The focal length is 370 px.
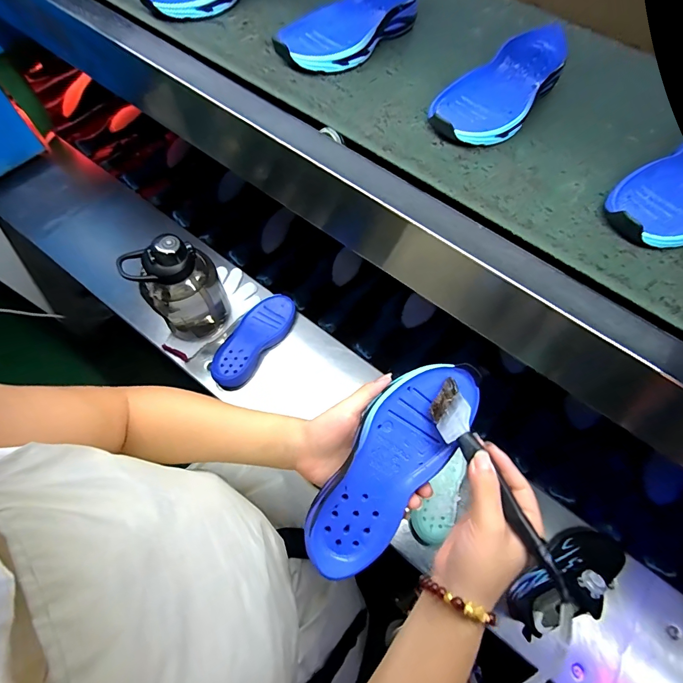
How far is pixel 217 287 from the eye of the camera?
75.0 centimetres

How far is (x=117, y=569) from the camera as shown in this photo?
176mm

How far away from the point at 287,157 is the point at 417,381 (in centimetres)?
46.7

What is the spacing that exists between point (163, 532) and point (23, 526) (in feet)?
0.241

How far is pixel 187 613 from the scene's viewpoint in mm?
201

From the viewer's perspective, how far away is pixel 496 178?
39.2cm

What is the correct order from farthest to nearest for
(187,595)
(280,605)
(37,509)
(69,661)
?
(280,605), (187,595), (37,509), (69,661)

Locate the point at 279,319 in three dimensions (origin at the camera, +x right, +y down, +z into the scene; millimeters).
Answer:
(-129, -45, 759)

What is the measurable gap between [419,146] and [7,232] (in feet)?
3.362

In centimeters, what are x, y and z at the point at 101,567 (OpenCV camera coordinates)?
(-11.2, 10.6, 17.1)

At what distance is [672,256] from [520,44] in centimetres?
31.6

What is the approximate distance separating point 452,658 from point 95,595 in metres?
0.237

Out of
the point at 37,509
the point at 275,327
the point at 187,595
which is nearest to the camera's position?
the point at 37,509

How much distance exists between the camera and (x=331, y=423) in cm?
34.4

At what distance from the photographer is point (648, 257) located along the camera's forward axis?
35.7 centimetres

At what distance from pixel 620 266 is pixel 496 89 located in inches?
9.94

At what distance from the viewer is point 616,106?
1.482 ft

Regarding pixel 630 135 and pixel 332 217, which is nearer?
pixel 630 135

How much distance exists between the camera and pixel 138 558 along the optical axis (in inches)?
7.48

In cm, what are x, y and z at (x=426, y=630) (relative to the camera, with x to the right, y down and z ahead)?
(6.4, 21.7, 27.5)

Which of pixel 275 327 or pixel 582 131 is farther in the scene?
pixel 275 327

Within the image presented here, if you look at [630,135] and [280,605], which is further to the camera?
[630,135]

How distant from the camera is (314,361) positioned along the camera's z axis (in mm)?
741
